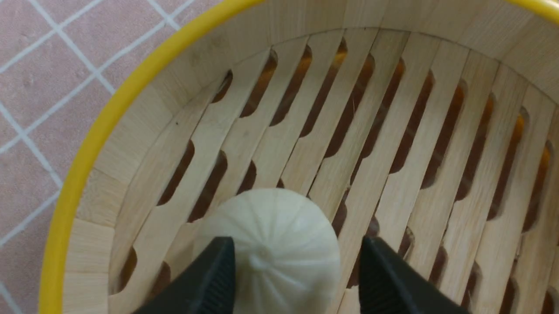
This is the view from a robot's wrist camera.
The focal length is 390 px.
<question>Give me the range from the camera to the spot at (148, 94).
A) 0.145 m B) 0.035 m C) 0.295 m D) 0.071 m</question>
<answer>A) 0.145 m</answer>
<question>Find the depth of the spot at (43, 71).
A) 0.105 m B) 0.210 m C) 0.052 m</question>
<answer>B) 0.210 m</answer>
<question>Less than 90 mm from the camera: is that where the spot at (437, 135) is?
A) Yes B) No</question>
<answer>B) No</answer>
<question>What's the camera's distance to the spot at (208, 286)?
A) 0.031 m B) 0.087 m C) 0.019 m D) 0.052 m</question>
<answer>B) 0.087 m</answer>
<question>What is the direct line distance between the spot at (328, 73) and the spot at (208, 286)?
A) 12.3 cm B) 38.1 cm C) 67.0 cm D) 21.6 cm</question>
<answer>A) 12.3 cm</answer>
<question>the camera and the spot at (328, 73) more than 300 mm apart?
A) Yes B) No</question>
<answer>B) No</answer>
